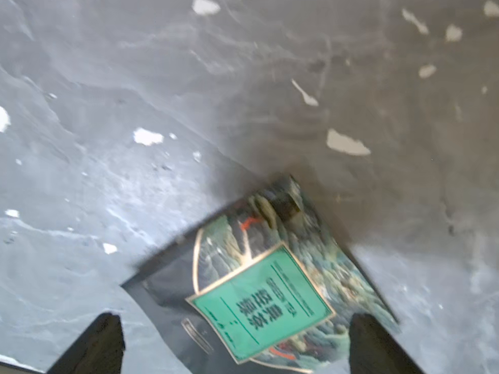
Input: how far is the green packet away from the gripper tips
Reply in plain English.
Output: About 51 millimetres from the green packet.
